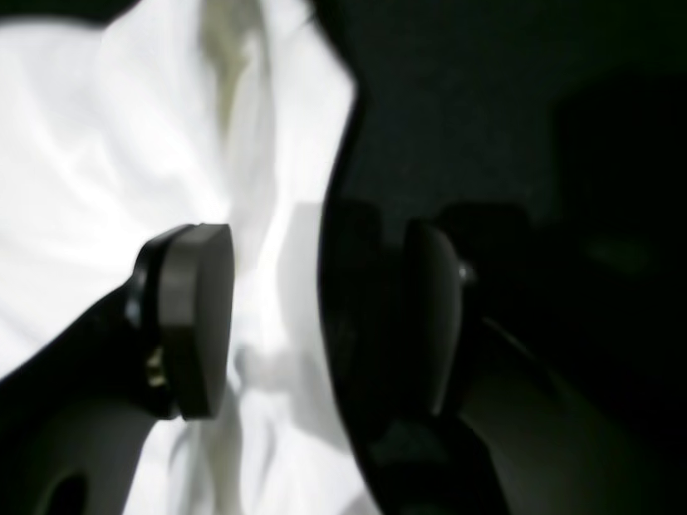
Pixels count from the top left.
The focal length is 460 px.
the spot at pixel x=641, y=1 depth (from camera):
12.2 cm.
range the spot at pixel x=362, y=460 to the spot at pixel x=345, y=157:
9.7 cm.
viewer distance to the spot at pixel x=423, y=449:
14.1 cm.
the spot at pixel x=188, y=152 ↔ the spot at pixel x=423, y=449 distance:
12.4 cm.
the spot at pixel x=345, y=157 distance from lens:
14.7 cm.
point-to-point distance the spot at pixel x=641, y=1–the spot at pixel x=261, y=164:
11.6 cm.
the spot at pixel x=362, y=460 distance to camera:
14.6 cm.
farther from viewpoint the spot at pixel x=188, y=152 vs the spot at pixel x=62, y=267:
The spot at pixel x=62, y=267.
